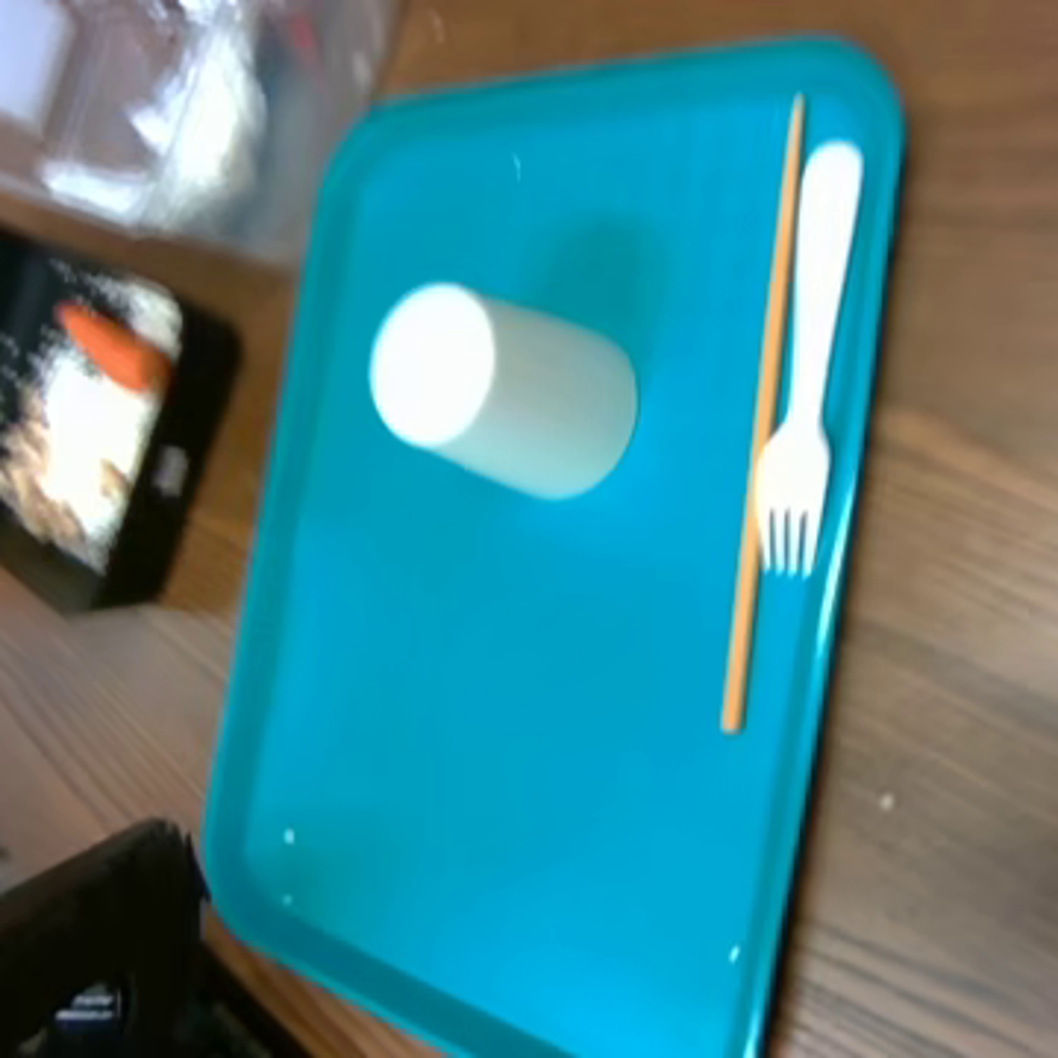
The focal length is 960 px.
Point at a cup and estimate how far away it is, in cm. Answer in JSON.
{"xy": [506, 392], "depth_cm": 33.1}
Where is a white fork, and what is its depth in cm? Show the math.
Location: (792, 465)
Opposite edges: (782, 570), (829, 144)
Span in the image = sqrt((829 - 782)**2 + (570 - 144)**2) = 429 px
Real span ~ 16.0 cm
Depth = focal length * real span / span in the image = 960 * 16.0 / 429 = 35.8 cm
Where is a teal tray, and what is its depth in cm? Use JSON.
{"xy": [498, 836], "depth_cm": 40.0}
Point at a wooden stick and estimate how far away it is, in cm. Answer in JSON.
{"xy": [792, 151], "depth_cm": 36.7}
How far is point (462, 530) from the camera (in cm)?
43.1
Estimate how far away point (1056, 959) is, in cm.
29.2
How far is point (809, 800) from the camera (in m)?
0.338
